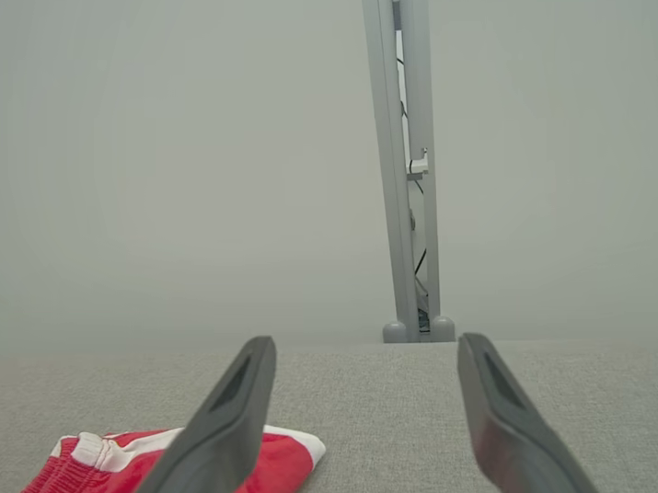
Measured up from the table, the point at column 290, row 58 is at 28.3cm.
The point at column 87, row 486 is 3.2cm above the table.
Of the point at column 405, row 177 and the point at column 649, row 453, the point at column 405, row 177 is higher.
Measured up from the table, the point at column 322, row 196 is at 10.2cm.
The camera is 20.8cm above the table.
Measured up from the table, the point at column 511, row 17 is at 29.6cm.
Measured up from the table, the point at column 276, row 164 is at 15.3cm.
